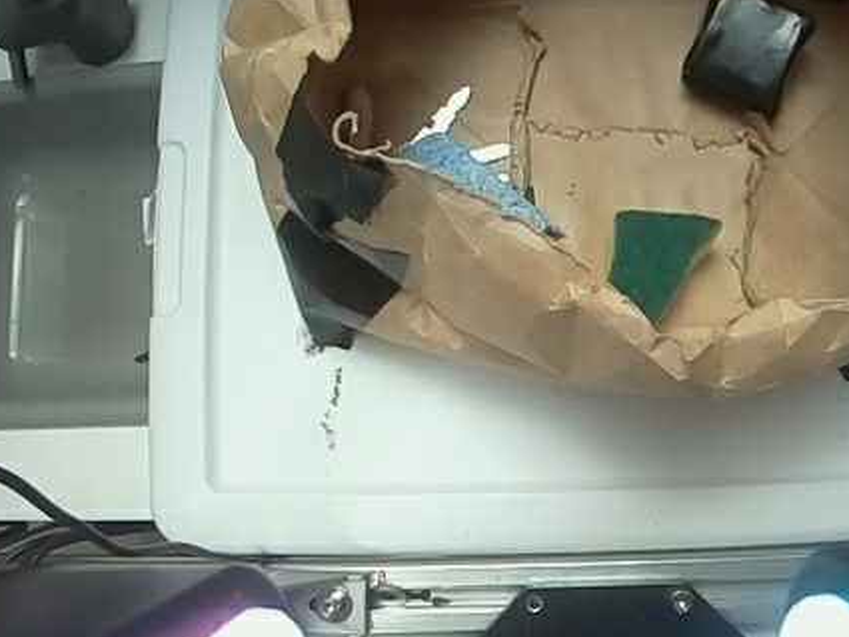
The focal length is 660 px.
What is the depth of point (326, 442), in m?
0.292
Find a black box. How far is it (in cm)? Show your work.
Position in the image: (750, 42)
Opposite edges: (699, 28), (789, 68)
Size in the image = √((789 − 699)² + (68 − 28)²) = 98 px
Physical size ≈ 4.2 cm
Depth = focal length × physical size / size in the image = 660 × 4.2 / 98 = 28.3 cm
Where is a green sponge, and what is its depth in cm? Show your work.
Position in the image: (662, 256)
Opposite edges: (613, 226), (687, 273)
Size in the image = √((687 − 613)² + (273 − 226)²) = 88 px
Physical size ≈ 3.6 cm
Depth = focal length × physical size / size in the image = 660 × 3.6 / 88 = 27.0 cm
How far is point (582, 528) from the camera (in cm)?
28.4
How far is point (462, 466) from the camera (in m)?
0.289
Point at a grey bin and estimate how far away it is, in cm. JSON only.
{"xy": [30, 256], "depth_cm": 32.2}
